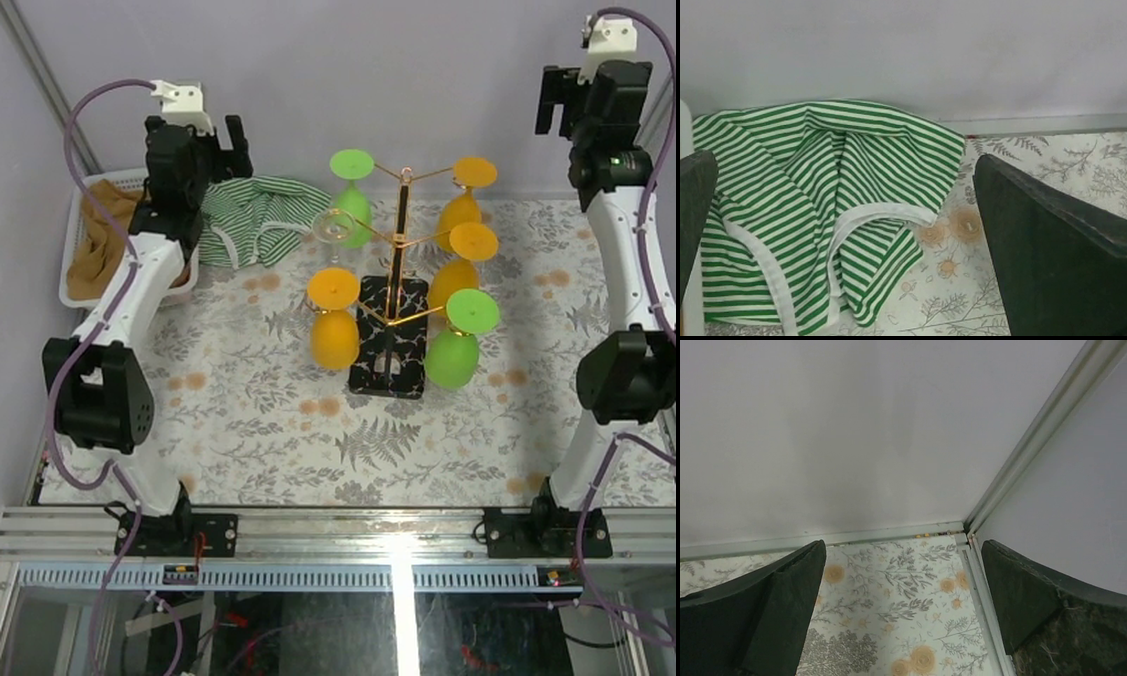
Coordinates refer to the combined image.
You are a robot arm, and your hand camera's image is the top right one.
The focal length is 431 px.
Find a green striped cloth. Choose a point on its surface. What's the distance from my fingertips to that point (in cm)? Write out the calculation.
Where the fingertips would meet: pixel (839, 162), depth ≈ 14.9 cm
Green striped cloth: pixel (827, 203), depth ≈ 44.6 cm
Forward = object depth - fingertip depth = 44.6 - 14.9 = 29.7 cm
Right of the fingertips ≈ -2.0 cm
Down from the fingertips ≈ 8.0 cm
Total distance = √(forward² + right² + down²) = √(29.7² + (-2.0)² + 8.0²) = 30.8 cm
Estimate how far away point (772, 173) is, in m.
0.463
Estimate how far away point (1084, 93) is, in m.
0.538
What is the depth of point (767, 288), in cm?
41.8
